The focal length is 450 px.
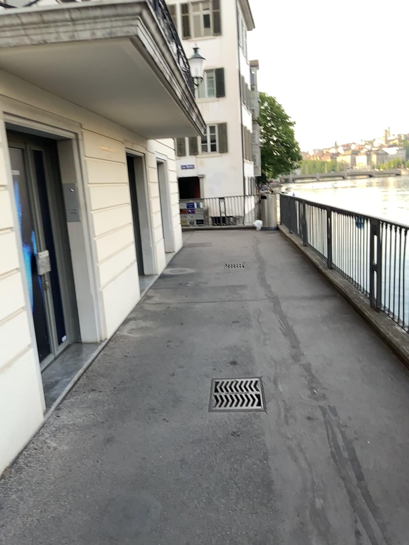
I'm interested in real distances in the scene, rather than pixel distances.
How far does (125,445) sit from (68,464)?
0.36 metres

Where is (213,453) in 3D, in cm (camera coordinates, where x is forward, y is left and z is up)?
(276, -5, -111)

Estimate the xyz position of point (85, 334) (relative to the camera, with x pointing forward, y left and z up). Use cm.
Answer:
(477, 126, -67)

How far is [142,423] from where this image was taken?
10.3 ft

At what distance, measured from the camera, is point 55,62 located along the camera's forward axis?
9.33ft

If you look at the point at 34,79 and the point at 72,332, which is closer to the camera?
the point at 34,79

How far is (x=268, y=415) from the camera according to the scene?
10.4ft

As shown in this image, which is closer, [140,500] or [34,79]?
[140,500]

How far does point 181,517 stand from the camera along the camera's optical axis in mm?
2246

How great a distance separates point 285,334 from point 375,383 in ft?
4.32

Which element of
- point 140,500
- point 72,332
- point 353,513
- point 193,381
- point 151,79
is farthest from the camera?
point 72,332

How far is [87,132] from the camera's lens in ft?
15.1

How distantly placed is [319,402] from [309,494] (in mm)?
1001

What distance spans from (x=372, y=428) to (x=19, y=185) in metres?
2.89

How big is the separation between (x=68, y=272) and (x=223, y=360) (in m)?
1.83

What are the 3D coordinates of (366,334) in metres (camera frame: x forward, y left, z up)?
(4.59, -1.63, -0.64)

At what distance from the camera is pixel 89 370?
13.5 ft

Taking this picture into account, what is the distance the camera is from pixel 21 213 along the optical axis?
10.6ft

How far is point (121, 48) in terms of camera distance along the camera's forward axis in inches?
108

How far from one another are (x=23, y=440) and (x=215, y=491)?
1322 mm

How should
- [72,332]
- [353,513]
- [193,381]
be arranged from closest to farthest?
[353,513] → [193,381] → [72,332]

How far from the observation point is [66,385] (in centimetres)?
378

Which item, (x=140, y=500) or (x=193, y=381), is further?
(x=193, y=381)
